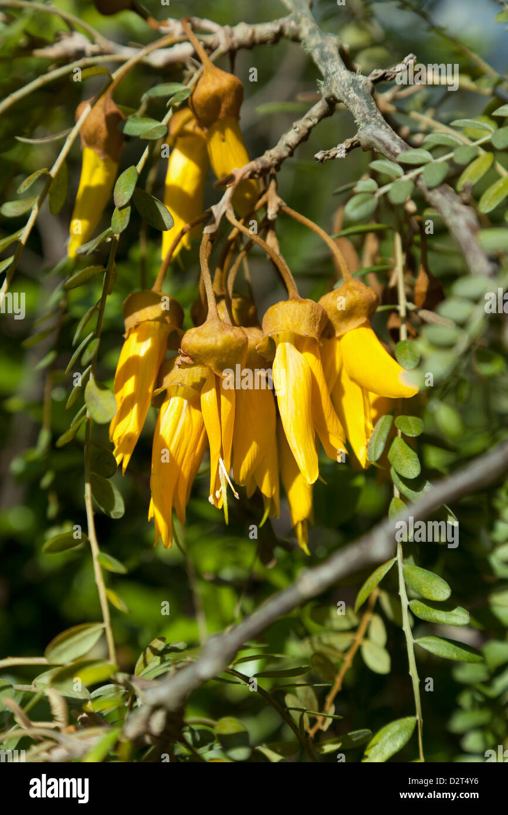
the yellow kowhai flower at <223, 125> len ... 46 millimetres
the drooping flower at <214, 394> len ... 41 millimetres
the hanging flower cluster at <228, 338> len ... 115 millimetres
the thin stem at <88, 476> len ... 89 millimetres
